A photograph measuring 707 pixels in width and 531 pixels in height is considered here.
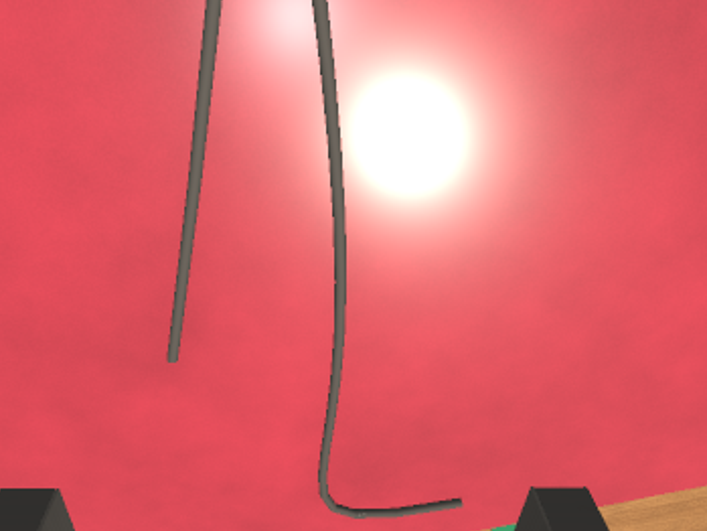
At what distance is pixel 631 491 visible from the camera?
0.262 metres

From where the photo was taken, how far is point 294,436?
0.721ft

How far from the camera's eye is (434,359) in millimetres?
206

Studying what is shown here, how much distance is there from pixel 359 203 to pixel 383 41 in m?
0.048

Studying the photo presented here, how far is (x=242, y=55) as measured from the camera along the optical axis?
14.1cm

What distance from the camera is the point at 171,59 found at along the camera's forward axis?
0.139m

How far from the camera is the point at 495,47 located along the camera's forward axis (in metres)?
0.148

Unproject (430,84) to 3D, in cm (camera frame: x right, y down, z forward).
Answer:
(2.1, -5.1, 15.1)

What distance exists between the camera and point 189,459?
0.723 feet

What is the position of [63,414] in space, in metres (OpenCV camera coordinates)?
(-0.114, 0.059, 0.200)

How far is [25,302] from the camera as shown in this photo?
0.172 metres

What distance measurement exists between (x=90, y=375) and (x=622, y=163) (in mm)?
197

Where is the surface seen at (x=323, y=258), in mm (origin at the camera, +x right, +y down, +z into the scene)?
(-11, -2, 177)

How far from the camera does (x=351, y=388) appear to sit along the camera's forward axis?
0.209 meters
